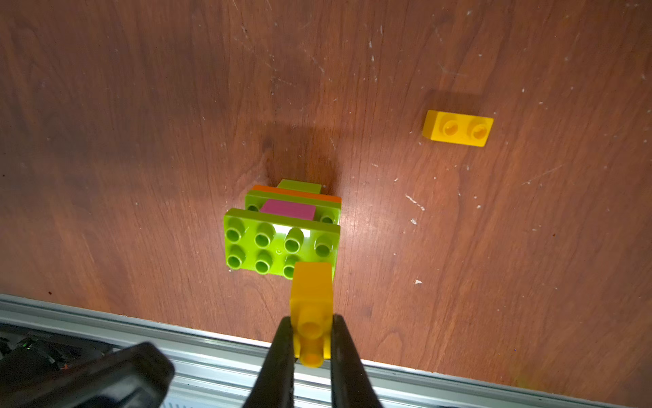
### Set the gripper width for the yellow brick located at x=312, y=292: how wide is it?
Maybe 1.6 centimetres.

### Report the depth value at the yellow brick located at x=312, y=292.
Roughly 8.5 centimetres.

